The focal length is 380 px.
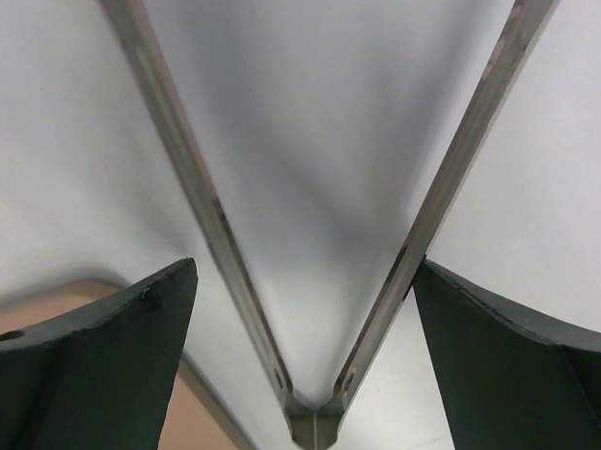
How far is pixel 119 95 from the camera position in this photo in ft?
0.41

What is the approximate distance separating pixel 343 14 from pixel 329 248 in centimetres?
8.2

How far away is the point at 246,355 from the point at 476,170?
12.9 centimetres

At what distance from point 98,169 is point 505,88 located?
14.3 centimetres

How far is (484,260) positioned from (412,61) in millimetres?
85

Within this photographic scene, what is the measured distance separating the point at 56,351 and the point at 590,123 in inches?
6.49

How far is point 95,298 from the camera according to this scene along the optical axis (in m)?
0.16

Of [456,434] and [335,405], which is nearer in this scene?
[456,434]

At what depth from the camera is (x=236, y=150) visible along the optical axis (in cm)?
13.3

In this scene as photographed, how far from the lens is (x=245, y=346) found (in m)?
0.18

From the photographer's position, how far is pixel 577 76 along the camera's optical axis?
119mm

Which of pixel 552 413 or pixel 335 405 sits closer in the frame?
pixel 552 413

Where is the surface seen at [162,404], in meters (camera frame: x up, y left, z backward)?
(-0.056, 0.043, -0.118)

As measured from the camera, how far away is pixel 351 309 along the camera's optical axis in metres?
0.17

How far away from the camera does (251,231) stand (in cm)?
14.8

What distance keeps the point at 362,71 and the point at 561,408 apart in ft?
0.33

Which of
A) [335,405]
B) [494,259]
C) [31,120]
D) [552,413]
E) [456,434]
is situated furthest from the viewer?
[335,405]

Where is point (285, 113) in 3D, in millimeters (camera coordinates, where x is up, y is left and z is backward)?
(37, 5, -126)

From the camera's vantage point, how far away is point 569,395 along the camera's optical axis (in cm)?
6.1

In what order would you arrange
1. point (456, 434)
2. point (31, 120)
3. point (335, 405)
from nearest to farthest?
point (456, 434) → point (31, 120) → point (335, 405)

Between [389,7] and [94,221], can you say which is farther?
[94,221]

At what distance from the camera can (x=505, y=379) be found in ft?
0.27

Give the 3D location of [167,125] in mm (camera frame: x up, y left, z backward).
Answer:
(34, 45, -129)
